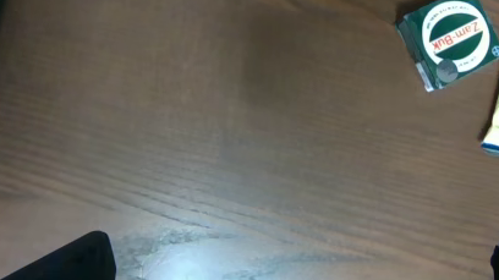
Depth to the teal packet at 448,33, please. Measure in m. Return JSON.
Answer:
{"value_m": 0.304}
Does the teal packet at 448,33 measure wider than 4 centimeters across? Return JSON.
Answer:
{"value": true}
